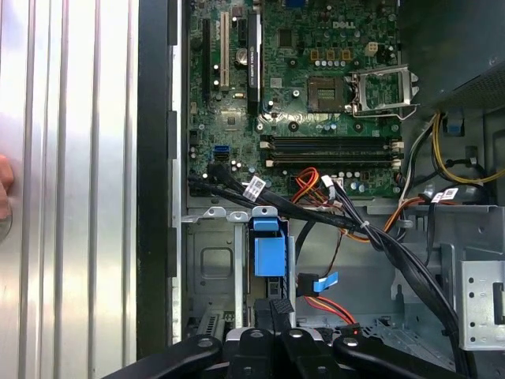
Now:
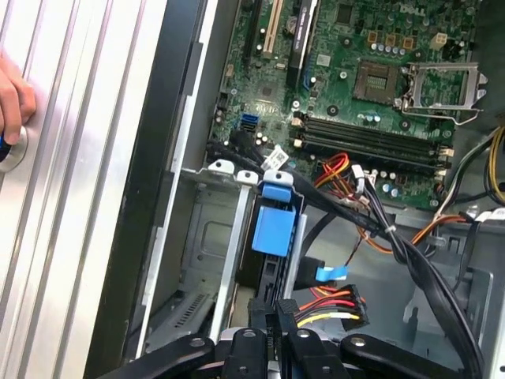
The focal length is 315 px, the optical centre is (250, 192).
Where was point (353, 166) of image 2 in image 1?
[323, 177]
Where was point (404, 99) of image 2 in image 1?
[353, 105]
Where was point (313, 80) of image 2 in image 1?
[271, 103]
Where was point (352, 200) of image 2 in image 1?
[327, 207]
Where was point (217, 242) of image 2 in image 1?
[215, 265]
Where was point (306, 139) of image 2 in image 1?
[276, 159]
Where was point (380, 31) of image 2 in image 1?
[320, 47]
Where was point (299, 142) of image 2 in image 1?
[270, 162]
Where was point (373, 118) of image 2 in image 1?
[330, 127]
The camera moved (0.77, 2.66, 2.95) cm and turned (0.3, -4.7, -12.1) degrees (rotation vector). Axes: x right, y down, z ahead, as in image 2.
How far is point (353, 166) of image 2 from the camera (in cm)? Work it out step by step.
Match in image 1: (323, 177)
Lens distortion: small
With the camera's turn undone = (323, 177) rotated by (-0.3, 4.7, 12.1) degrees = (352, 197)
Disparity in y = 197 - 166 = 31 px
Pixels from centre = 197 - 192 = 5 px
Depth = (focal length · move down - pixels from centre · move ahead) / disparity = (315 · 2.66 - 5 · 2.95) / 31 = (837.9 - 14.75) / 31 = 823.15 / 31 = 26.6 cm
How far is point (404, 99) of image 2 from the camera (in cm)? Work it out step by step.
Match in image 1: (353, 105)
Lens distortion: small
With the camera's turn undone = (353, 105) rotated by (-0.3, 4.7, 12.1) degrees = (399, 131)
Disparity in y = 131 - 99 = 32 px
Pixels from centre = 131 - 192 = -61 px
Depth = (focal length · move down - pixels from centre · move ahead) / disparity = (315 · 2.66 - (-61) · 2.95) / 32 = (837.9 - (-179.95)) / 32 = 1017.85 / 32 = 31.8 cm
